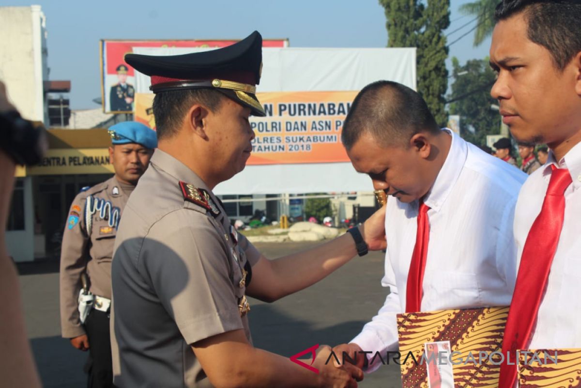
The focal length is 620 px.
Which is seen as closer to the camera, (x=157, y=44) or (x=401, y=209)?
(x=401, y=209)

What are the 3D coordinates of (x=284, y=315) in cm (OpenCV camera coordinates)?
(-7, 163, 828)

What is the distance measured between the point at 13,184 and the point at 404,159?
1917 millimetres

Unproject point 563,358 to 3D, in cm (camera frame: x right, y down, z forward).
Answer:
(68, 41, 153)

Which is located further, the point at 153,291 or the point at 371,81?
the point at 371,81

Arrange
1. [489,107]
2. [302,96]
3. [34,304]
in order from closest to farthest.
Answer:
[34,304], [302,96], [489,107]

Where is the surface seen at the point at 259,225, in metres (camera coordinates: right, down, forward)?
(-1.05, 1.07, 21.12)

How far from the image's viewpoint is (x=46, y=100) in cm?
2128

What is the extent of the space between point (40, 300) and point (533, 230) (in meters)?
10.0

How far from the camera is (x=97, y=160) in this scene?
17.5 metres

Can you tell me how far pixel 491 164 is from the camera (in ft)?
8.35

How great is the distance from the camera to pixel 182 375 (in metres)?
2.04

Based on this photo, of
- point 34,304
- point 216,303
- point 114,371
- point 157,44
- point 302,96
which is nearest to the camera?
point 216,303

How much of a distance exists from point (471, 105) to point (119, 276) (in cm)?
6512

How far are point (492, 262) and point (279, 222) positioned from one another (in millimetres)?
19488

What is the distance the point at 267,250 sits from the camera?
15.3 meters

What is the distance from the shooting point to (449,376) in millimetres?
2152

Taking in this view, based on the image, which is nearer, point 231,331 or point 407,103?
point 231,331

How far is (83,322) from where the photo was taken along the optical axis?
4.30 m

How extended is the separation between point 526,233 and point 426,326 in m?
0.49

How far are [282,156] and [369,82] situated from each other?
3.01 meters

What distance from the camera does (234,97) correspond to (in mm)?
2309

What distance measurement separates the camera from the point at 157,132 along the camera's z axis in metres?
2.38
